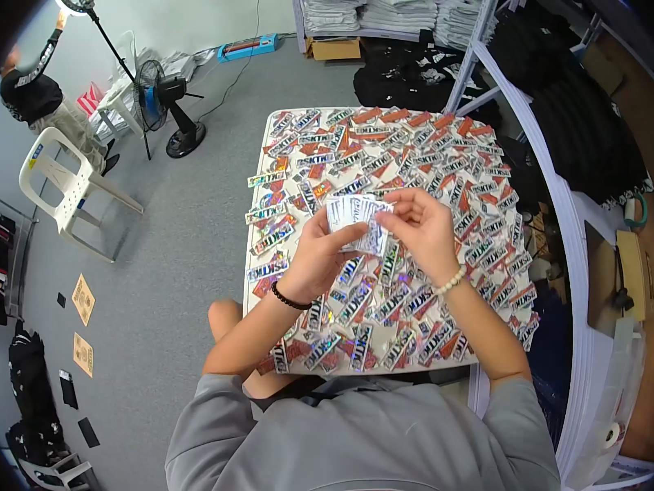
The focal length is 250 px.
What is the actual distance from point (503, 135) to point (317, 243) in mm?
1314

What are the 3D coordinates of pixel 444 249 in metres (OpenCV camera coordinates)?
(0.132, 0.003, 0.262)

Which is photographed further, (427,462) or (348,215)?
(348,215)

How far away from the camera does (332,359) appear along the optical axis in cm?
39.6

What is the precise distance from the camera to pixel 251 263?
0.455 m

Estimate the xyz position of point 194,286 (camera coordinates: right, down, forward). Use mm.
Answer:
(-579, 170, 974)

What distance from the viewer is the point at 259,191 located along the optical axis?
50.0cm

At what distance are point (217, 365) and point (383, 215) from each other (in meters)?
0.298

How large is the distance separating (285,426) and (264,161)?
0.495 meters

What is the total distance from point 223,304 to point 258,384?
18.7 cm

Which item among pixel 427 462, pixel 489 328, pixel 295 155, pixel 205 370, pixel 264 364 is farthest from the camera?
pixel 295 155

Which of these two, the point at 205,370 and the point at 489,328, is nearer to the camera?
the point at 489,328

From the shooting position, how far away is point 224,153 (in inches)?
45.78

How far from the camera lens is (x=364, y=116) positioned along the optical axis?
545 millimetres

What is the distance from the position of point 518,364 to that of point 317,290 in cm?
30.2

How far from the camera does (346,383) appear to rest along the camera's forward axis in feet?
1.494

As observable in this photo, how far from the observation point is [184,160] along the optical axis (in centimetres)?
118.8

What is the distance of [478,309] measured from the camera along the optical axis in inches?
10.36

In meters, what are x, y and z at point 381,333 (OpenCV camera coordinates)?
(0.093, 0.151, 0.407)

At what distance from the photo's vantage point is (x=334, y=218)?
0.313 m

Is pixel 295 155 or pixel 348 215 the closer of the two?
pixel 348 215

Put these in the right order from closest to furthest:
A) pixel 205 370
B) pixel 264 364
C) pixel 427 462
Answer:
pixel 427 462, pixel 205 370, pixel 264 364

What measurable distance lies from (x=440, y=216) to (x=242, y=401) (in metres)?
0.338
